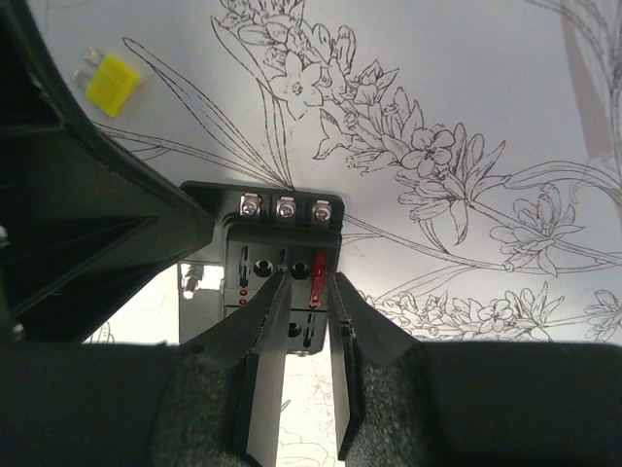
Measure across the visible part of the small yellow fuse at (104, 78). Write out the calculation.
Physical span ≈ 1.9 cm
Opposite edges: (91, 100), (118, 58)
Span in the image = sqrt((118 - 91)^2 + (100 - 58)^2) = 50 px
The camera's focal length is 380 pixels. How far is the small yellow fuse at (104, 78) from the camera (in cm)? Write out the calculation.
Depth = focal length * physical span / span in the image = 380 * 1.9 / 50 = 14.4 cm
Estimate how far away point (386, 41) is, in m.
0.144
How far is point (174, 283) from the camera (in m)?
0.179
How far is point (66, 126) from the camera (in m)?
0.074
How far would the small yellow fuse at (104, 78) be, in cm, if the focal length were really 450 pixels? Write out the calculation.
Depth = focal length * physical span / span in the image = 450 * 1.9 / 50 = 17.1 cm
